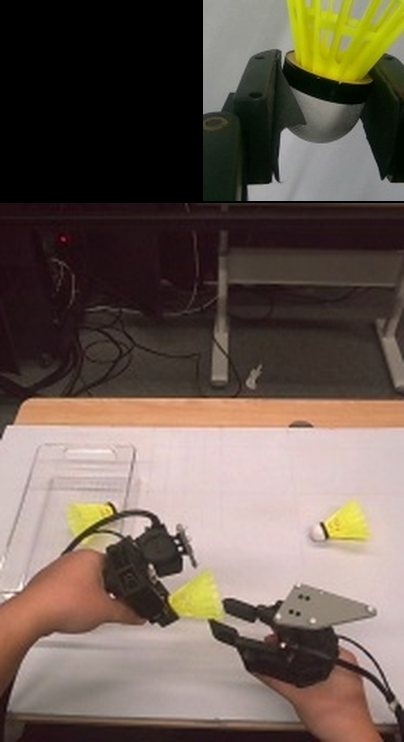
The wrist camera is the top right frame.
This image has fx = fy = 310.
What's the length of the vector from pixel (275,83) to pixel (278,99)? Answer in cm. Format: JSON
Answer: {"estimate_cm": 0.5}
how about pixel (278,103), is it farther than 4 centimetres from the camera
Format: JSON
Answer: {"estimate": true}
Find the distance between pixel (275,83) and the camera. Answer in cm. Format: JSON
Answer: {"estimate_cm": 9.8}
How much deeper does pixel (216,4) sit in the image than pixel (247,111)? Answer in cm. Format: JSON
Answer: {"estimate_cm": 8.4}
What's the distance from my viewpoint to pixel (274,153)? Answer in cm. Format: JSON
Answer: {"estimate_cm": 8.8}
For this image, determine the depth of pixel (278,99). Answer in cm. Format: JSON
Answer: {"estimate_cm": 10.0}
